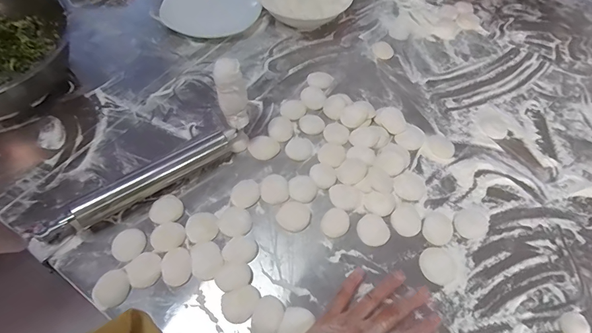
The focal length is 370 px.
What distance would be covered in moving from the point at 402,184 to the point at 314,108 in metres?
0.18

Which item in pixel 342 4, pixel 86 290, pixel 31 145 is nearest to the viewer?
pixel 86 290

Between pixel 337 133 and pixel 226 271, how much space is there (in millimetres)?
253

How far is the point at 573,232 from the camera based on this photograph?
1.564 ft

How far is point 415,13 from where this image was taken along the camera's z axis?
73.0 centimetres

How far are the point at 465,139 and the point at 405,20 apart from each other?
0.29 meters

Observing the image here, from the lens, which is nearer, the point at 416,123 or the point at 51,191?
the point at 51,191

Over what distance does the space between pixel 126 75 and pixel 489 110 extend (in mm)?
608

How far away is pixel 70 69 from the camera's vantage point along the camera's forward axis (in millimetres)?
633

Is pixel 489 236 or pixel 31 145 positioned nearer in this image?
pixel 489 236

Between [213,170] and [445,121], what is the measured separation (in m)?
0.36

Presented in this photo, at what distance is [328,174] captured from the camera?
0.51 m

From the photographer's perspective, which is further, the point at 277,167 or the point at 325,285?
the point at 277,167

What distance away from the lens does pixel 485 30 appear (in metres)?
0.71

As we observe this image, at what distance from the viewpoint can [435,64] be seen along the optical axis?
2.135 ft

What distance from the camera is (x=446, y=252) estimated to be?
45.5 cm

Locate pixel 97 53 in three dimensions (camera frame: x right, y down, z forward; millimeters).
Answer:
(-362, -207, 671)

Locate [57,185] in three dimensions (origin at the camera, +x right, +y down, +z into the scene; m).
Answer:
(-0.325, 0.027, 0.502)

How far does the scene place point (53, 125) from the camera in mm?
560

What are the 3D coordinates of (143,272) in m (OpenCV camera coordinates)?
(-0.179, 0.124, 0.432)

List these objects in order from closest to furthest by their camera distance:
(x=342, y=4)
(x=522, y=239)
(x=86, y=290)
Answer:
(x=86, y=290) → (x=522, y=239) → (x=342, y=4)

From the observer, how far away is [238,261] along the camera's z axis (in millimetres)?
439

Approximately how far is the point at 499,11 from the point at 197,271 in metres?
0.76
